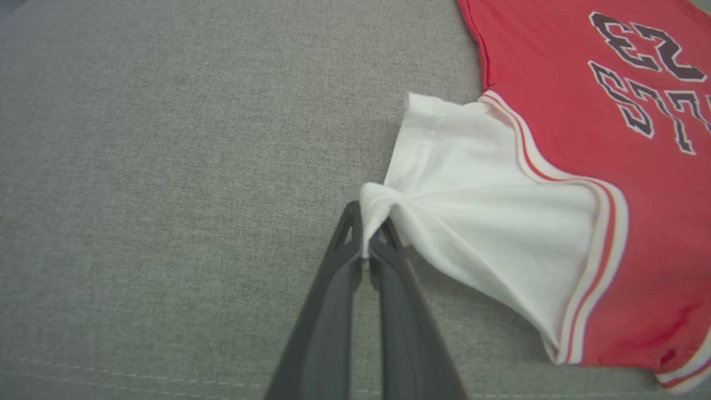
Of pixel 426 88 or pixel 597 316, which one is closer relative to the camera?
pixel 597 316

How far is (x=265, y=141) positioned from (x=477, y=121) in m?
0.111

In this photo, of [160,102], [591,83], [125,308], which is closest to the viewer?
[125,308]

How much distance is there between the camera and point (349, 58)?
0.175 metres

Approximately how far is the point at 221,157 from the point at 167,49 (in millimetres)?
95

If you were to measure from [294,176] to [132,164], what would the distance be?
3.25 inches

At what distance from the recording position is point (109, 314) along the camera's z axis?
0.111 metres

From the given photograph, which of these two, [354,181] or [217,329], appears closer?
[217,329]

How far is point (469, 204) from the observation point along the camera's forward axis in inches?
4.61

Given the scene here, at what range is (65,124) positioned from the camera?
0.464ft

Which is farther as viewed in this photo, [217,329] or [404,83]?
[404,83]

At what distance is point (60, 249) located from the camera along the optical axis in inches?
4.65

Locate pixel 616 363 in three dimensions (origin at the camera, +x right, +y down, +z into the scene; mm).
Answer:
(119, 77, 114)

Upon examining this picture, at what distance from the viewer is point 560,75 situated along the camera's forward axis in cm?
18.1

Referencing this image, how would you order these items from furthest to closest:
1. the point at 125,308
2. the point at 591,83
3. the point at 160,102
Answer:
the point at 591,83 → the point at 160,102 → the point at 125,308

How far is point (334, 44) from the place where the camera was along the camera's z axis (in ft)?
0.590

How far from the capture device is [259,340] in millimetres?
113

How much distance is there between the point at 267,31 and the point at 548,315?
9.00 inches

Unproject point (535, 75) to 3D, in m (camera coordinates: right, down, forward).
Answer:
(0.123, -0.079, 0.179)

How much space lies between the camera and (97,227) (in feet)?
0.402

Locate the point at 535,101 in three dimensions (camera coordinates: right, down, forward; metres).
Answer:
(0.114, -0.057, 0.167)

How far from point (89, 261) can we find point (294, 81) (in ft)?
0.451

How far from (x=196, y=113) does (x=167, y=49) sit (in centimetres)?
6.1
